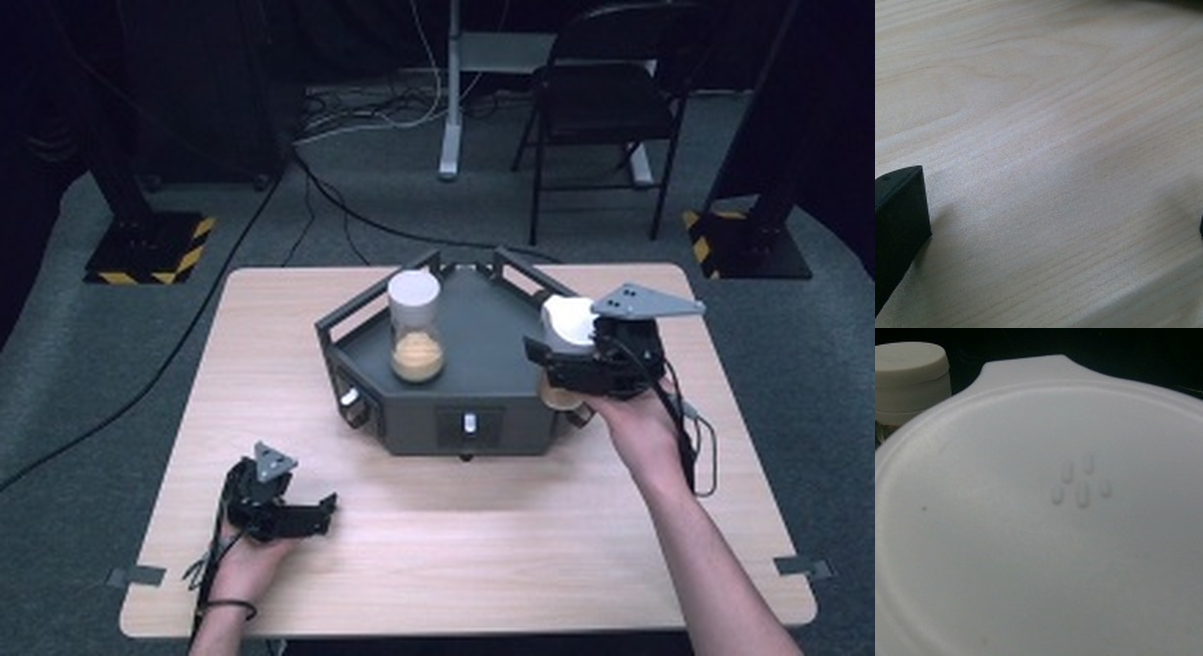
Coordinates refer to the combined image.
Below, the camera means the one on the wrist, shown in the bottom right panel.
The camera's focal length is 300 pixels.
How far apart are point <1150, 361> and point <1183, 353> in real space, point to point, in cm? 22.9 cm.
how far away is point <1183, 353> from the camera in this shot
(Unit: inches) 89.6 in.
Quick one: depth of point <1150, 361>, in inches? 94.3 in.
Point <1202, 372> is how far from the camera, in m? 2.305 m.
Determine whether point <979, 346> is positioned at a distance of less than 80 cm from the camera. No.
